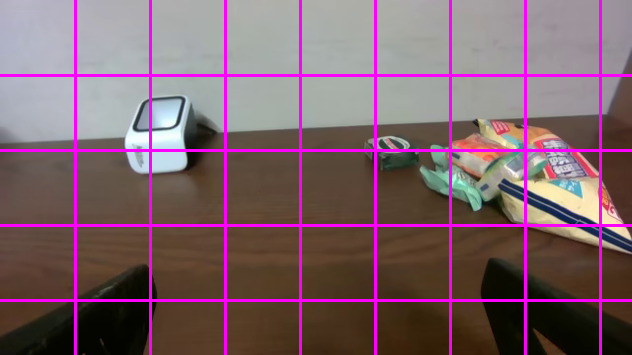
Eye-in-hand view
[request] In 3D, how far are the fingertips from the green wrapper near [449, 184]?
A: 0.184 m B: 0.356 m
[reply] B
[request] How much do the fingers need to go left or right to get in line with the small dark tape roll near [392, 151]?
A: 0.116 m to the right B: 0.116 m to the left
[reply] A
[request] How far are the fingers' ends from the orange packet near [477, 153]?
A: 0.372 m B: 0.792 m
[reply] A
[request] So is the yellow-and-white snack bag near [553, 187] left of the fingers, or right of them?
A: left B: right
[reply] B
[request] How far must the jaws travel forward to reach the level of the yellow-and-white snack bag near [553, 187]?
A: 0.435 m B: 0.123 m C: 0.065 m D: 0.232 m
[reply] D
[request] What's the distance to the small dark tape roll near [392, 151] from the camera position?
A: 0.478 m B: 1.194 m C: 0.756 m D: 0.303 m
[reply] A
